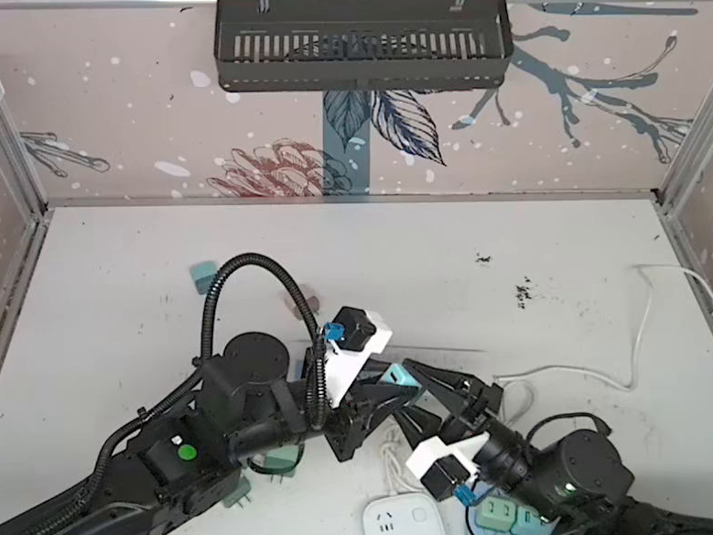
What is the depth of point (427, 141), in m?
1.196
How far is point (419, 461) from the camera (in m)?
0.598
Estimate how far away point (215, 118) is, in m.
1.146
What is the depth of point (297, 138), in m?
1.191
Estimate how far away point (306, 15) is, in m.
0.954
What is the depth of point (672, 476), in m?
0.901
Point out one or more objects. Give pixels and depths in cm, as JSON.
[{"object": "black wire basket", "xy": [267, 41], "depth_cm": 95.5}]
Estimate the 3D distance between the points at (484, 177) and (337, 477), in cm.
63.5
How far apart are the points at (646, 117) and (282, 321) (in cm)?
71.8
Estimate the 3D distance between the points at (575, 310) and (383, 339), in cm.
58.6
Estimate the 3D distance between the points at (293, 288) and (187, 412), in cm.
15.1
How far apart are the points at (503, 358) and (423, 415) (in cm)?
31.1
